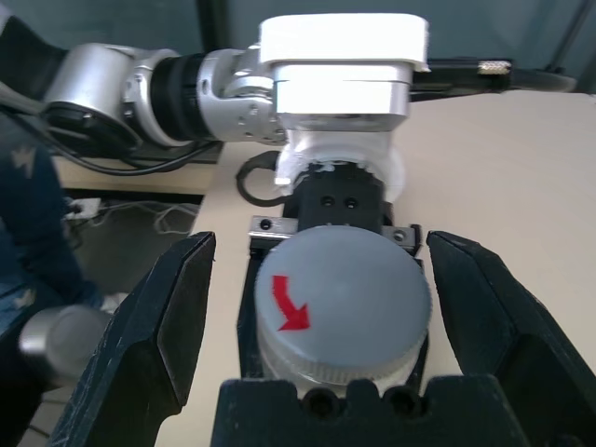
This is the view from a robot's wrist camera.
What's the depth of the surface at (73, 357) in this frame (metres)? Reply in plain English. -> Measured from the camera, the surface at (73, 357) is 0.418 m away.
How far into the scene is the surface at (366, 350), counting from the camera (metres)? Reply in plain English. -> The surface at (366, 350) sits 0.098 m from the camera.
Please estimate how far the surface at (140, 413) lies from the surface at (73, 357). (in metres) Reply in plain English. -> Measured in 3D, the distance from the surface at (140, 413) to the surface at (73, 357) is 0.423 m.
